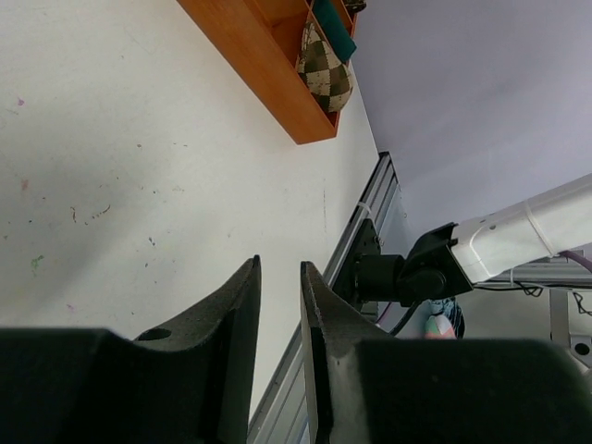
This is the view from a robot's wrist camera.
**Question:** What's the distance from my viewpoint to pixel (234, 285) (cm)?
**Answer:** I'd say 11.4 centimetres.

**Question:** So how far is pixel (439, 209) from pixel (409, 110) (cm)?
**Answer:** I'd say 21.6 centimetres.

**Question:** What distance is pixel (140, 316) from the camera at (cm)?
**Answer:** The depth is 22.8 centimetres.

